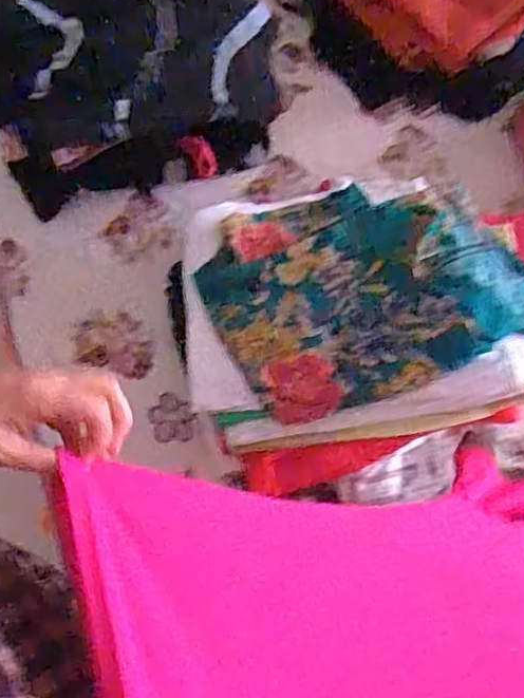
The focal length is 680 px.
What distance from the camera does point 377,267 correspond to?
700 millimetres

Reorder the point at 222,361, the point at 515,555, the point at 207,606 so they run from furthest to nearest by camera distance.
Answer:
the point at 222,361 → the point at 515,555 → the point at 207,606

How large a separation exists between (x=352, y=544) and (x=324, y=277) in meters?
0.289

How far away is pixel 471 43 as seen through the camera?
934 millimetres

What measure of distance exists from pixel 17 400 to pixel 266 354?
1.038ft

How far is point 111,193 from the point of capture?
0.859 metres

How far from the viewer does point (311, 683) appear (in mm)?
501

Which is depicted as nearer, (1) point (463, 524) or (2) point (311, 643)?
(2) point (311, 643)

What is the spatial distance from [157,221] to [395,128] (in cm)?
35.2

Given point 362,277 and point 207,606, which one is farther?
point 362,277

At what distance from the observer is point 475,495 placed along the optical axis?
0.605m

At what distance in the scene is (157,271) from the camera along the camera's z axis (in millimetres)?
808

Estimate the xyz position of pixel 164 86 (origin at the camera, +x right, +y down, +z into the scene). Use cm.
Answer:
(-11.2, -29.7, 78.8)

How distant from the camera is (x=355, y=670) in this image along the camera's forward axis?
514 millimetres

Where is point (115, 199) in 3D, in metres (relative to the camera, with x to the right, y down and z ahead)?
(-0.185, -0.187, 0.861)

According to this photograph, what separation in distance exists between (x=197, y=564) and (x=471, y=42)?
0.784 m

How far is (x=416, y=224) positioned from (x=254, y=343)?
20.5cm

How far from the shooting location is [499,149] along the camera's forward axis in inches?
35.63

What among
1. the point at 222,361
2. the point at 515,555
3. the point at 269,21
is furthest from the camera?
the point at 269,21

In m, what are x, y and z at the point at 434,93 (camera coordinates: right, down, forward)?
(0.228, -0.338, 0.945)

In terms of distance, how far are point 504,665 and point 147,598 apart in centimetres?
29.0

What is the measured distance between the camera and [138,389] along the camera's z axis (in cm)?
76.4
